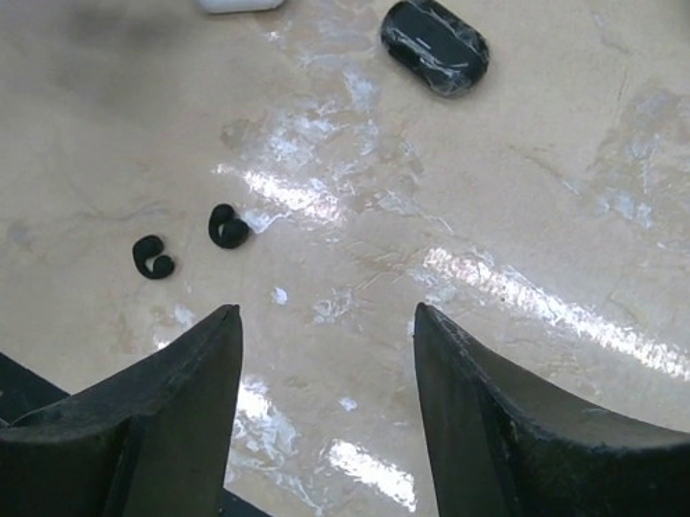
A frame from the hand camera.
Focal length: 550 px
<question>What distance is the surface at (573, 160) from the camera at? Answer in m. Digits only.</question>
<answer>0.294</answer>
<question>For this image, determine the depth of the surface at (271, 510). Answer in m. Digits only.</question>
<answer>0.290</answer>
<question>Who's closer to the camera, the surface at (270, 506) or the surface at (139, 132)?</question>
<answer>surface at (270, 506)</answer>
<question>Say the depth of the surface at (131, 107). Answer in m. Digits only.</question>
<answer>0.350</answer>
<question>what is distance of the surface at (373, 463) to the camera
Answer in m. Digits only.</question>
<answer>0.285</answer>
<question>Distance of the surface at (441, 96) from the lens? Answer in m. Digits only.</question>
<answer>0.314</answer>
